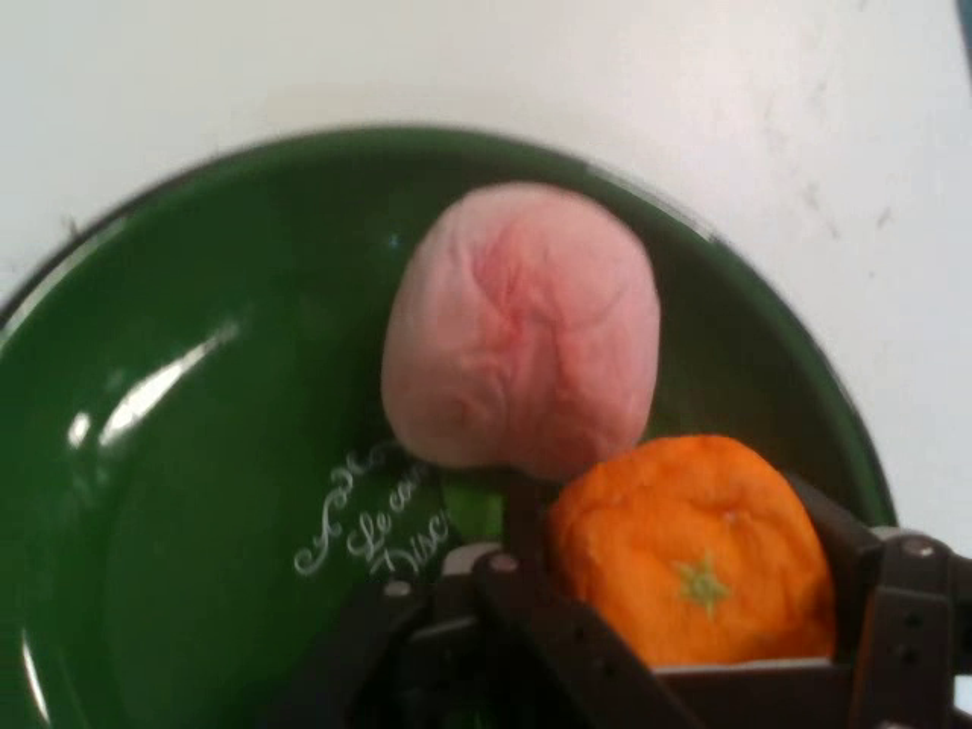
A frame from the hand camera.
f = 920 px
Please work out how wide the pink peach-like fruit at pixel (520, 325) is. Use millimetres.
63 mm
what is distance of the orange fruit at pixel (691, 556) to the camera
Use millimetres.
148 mm
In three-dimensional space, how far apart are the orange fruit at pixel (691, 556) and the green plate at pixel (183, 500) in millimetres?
135 mm
